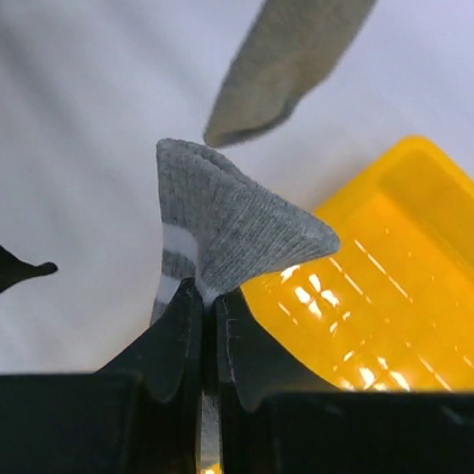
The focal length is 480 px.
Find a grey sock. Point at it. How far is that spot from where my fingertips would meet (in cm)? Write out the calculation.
Where the fingertips would meet: pixel (210, 290), depth ≈ 14.9 cm
Grey sock: pixel (229, 230), depth ≈ 13.0 cm
Forward = object depth - fingertip depth = 13.0 - 14.9 = -1.9 cm
Right of the fingertips ≈ 0.5 cm
Down from the fingertips ≈ -1.9 cm
Straight-line distance = √(forward² + right² + down²) = √((-1.9)² + 0.5² + (-1.9)²) = 2.7 cm
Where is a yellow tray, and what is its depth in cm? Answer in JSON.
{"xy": [440, 296], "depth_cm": 38.8}
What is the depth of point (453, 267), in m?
0.395
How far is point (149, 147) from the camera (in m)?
0.420
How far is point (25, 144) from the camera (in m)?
0.418
